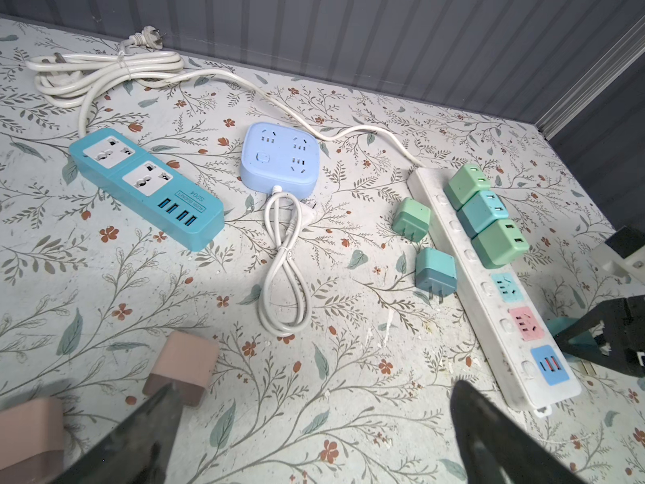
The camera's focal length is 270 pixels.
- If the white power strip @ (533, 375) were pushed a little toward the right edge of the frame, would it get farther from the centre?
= yes
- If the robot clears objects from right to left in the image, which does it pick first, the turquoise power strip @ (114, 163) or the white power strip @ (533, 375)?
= the white power strip
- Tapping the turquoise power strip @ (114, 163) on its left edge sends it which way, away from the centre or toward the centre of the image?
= toward the centre
